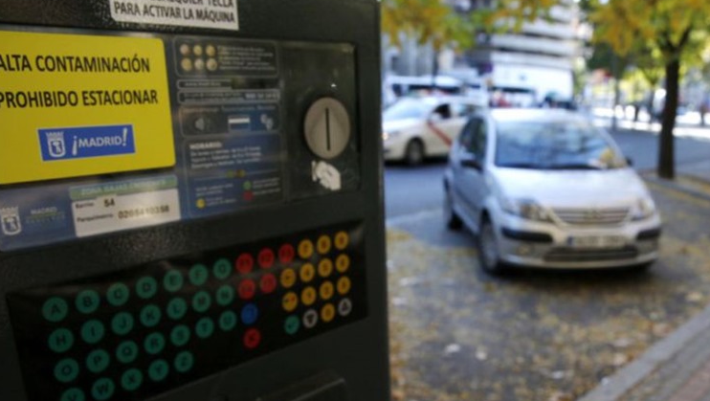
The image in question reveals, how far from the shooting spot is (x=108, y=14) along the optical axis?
844 millimetres

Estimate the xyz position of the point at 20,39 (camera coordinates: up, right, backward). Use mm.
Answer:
(214, -446, -782)

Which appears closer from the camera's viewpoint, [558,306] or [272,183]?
[272,183]

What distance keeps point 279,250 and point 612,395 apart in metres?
3.16

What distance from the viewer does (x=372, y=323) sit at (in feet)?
4.08

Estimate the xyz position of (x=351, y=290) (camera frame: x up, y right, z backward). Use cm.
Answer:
(-18, -1, -119)

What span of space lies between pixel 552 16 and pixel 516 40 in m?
57.7

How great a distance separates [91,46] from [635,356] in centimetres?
417

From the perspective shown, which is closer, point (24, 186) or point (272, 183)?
point (24, 186)

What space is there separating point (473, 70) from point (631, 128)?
22.1 metres

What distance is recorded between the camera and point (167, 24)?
898mm

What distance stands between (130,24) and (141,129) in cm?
15

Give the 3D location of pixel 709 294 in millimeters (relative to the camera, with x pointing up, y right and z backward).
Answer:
(-840, 3176, -5140)

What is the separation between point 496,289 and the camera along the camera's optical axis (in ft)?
17.5

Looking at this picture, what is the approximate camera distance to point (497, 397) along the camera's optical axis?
360 cm

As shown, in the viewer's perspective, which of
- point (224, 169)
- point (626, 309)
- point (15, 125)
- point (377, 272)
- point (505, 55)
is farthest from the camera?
point (505, 55)

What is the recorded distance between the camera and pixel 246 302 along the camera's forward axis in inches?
40.8

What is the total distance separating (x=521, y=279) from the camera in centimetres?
554

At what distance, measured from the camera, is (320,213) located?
1.11 meters

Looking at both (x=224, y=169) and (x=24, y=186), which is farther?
(x=224, y=169)

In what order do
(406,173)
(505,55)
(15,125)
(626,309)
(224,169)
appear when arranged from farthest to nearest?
(505,55), (406,173), (626,309), (224,169), (15,125)

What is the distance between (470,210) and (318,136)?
543 centimetres

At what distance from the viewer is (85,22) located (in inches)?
32.6
